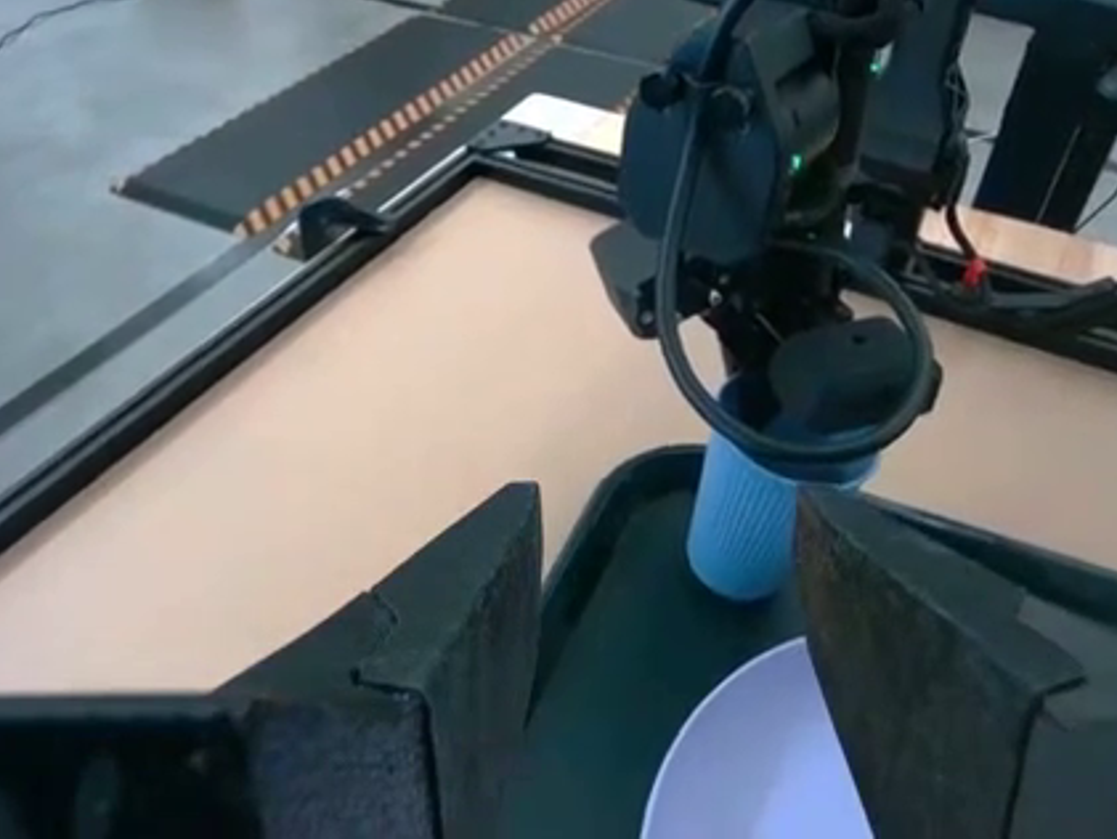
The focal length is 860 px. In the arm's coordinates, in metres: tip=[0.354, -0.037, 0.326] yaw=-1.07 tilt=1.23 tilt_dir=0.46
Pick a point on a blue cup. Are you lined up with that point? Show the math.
Blue cup: pixel (749, 513)
Spot straight below the gripper: below the picture
Gap right in the picture ≈ 0.098 m
Gap up in the picture ≈ 0.230 m
Picture right, in the arm's axes = (cos(yaw), sin(yaw)) = (cos(-1.07), sin(-1.07)) = (0.480, -0.877)
Picture up, in the arm's axes = (-sin(yaw), cos(yaw)) = (0.877, 0.480)
Move = gap right × picture right + gap up × picture up = 0.098 × (0.480, -0.877) + 0.230 × (0.877, 0.480) = (0.249, 0.024) m
New position = tip + move = (0.354, -0.037) + (0.249, 0.024) = (0.603, -0.013) m
Length of the move = √(0.249² + 0.024²) = 0.250 m
Lined up (within 0.02 m)? 0.250 ≥ 0.02, so no
